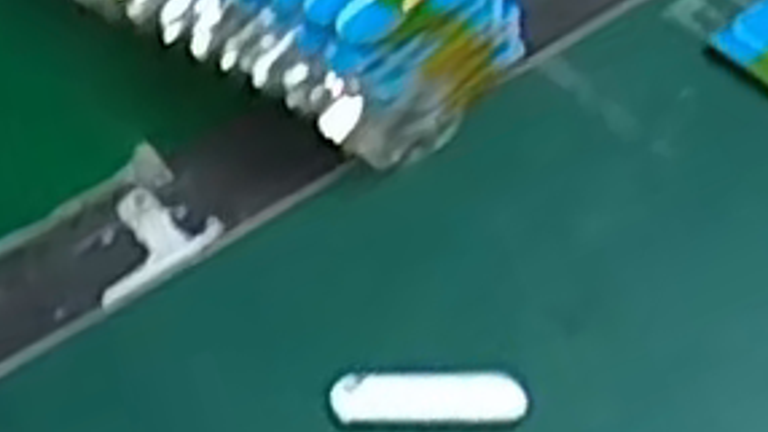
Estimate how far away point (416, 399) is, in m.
0.53
